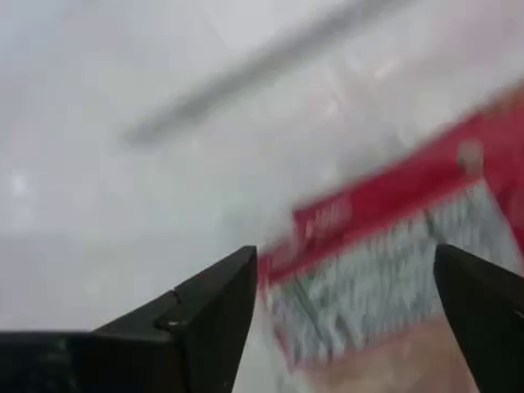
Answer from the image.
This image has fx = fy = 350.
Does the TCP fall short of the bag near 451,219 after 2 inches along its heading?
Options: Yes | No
No
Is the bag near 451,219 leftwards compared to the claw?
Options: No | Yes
No
